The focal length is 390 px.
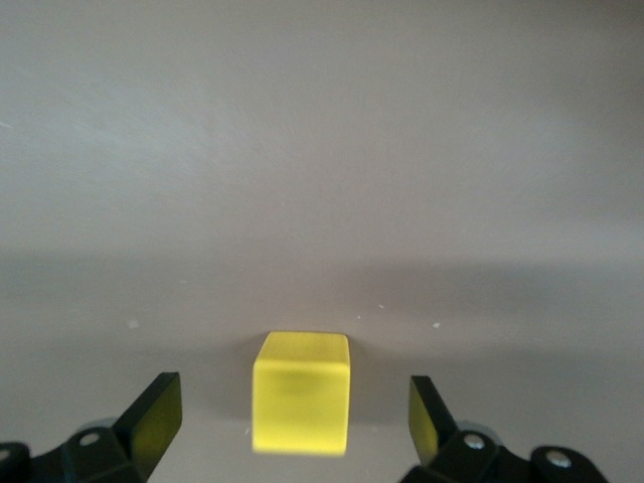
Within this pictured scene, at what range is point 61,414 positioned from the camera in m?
0.252

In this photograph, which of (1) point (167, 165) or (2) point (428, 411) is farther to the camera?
(1) point (167, 165)

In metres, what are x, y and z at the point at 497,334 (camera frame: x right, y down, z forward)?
(0.107, 0.056, 0.239)

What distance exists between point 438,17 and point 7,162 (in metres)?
0.268

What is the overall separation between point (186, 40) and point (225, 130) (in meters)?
0.055

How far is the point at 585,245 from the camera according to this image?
23.1cm

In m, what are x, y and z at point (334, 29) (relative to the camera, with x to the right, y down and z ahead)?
(0.006, -0.121, 0.220)

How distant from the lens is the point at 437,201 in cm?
23.0

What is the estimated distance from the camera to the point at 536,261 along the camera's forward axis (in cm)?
23.3

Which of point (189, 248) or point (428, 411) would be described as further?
point (189, 248)

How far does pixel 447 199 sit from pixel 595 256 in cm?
9.6

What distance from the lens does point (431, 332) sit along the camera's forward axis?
0.787 ft

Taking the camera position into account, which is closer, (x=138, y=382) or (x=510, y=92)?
(x=510, y=92)

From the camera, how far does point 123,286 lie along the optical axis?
0.241 m

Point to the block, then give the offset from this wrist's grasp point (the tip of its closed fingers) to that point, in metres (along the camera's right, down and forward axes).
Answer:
[301,390], offset (-0.001, 0.015, 0.033)

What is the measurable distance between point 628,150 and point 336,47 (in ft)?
0.588

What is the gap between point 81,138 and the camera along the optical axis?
0.755ft

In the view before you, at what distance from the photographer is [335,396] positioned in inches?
7.75
